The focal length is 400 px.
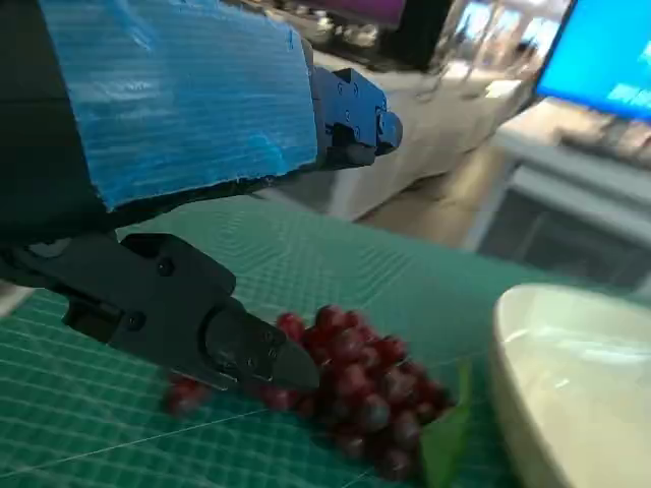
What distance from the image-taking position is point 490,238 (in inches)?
51.34

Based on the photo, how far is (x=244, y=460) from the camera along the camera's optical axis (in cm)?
19.8

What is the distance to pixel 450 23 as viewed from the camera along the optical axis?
5.995 ft

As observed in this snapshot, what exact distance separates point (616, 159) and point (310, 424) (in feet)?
4.115

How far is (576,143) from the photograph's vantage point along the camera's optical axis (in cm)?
111.3

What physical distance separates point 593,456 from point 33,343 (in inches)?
13.73

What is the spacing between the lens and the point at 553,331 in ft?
1.056

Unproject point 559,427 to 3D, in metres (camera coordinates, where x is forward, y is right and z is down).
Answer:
(0.268, 0.160, 0.123)

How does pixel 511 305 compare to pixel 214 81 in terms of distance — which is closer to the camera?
pixel 214 81

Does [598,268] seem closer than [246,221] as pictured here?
No

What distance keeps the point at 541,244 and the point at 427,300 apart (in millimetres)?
1073

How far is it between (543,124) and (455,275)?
3.781 ft

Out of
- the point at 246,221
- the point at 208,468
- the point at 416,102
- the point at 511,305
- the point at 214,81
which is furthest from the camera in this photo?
the point at 416,102

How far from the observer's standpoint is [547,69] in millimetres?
1099

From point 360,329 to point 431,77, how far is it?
200.8 cm

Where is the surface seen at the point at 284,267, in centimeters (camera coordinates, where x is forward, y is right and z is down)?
(35.3, -3.5, 1.9)

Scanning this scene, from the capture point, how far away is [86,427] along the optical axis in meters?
0.192

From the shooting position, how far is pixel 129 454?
18.7 centimetres

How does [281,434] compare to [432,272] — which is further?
[432,272]

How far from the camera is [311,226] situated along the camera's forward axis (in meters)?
0.438

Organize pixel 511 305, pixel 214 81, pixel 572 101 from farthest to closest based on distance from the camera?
pixel 572 101
pixel 511 305
pixel 214 81

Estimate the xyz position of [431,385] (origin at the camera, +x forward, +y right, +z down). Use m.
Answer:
(0.213, 0.058, 0.074)

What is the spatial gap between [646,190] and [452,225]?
1.539 m
